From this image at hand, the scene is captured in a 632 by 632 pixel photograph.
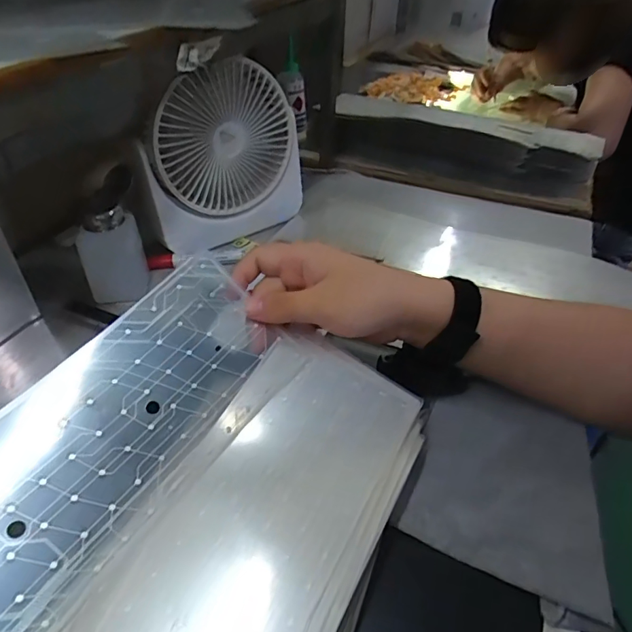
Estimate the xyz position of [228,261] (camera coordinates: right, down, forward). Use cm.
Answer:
(-10.2, -6.3, 55.5)

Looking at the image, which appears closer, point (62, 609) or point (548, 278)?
point (62, 609)

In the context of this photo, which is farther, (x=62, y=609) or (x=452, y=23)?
(x=452, y=23)

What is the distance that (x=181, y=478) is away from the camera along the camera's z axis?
0.293 meters

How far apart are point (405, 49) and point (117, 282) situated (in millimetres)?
1413

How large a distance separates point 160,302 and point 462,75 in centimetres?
159.7

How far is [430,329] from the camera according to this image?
34.9 cm

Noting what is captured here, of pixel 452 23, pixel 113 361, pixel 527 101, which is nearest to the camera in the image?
pixel 113 361

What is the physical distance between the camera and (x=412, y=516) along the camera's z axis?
0.319 meters

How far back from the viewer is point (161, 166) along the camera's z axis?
1.639 feet

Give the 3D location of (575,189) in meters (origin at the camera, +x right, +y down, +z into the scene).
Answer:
(0.392, -0.192, 0.719)

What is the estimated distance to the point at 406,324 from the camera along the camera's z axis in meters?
0.347

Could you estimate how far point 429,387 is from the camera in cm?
39.6

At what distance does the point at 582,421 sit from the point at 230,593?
294 mm

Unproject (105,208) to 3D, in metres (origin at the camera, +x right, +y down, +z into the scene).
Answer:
(-0.204, -0.104, 0.462)

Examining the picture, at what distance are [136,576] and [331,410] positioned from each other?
0.152 m

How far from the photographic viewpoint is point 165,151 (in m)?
0.491

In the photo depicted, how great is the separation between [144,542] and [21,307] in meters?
0.305

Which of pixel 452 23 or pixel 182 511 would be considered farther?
pixel 452 23

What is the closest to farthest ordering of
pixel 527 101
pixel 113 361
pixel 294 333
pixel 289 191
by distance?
pixel 113 361 < pixel 294 333 < pixel 289 191 < pixel 527 101

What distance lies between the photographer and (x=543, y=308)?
0.367 m

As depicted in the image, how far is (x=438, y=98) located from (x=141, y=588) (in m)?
1.296

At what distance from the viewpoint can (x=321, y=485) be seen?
29.9 cm
